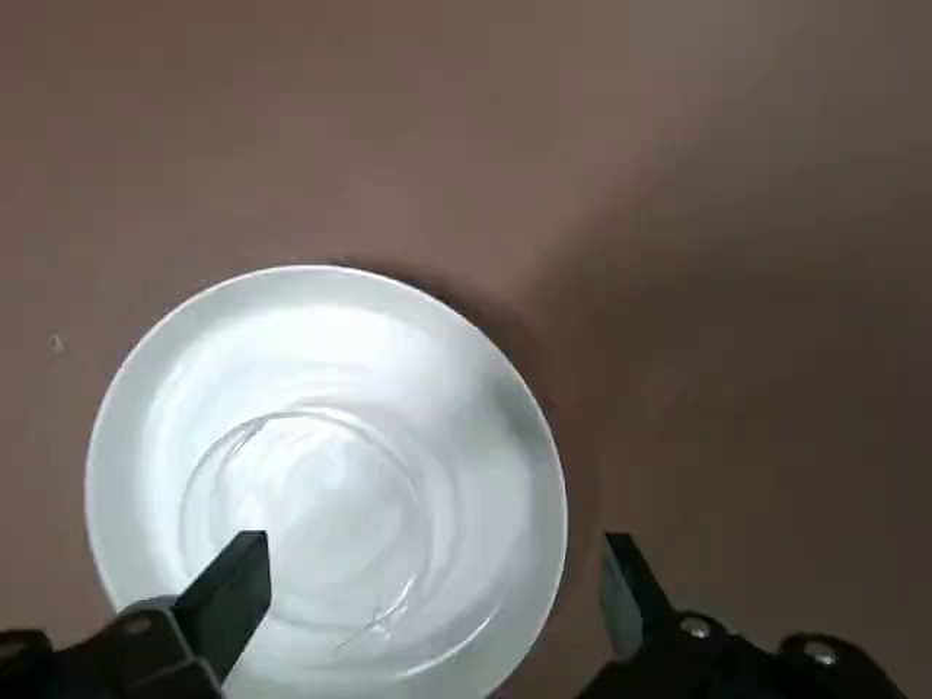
Input: Tell me the gap between the fingertips and the white plate near (318, 407). I need it in inches. Just the number.
Output: 3.5
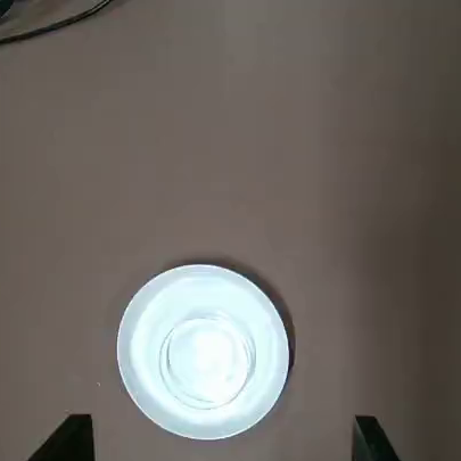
Input: Tell me the gap between the fingertips and the white plate near (203, 336). I need it in inches. Just the number.
Output: 12.6
